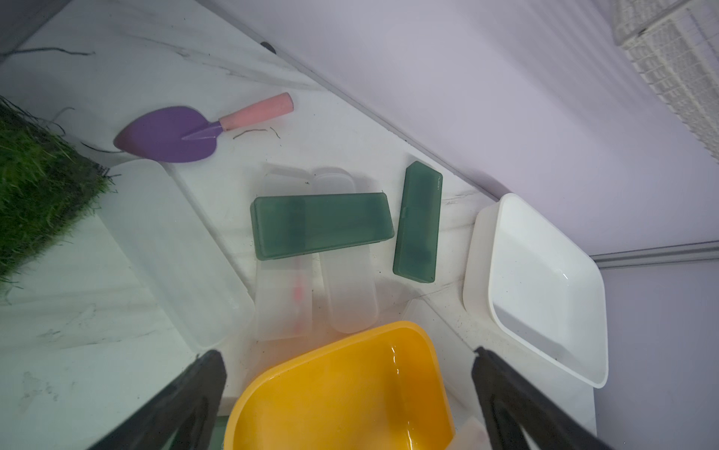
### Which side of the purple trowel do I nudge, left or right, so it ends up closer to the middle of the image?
left

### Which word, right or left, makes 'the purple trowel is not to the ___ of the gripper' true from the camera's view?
right

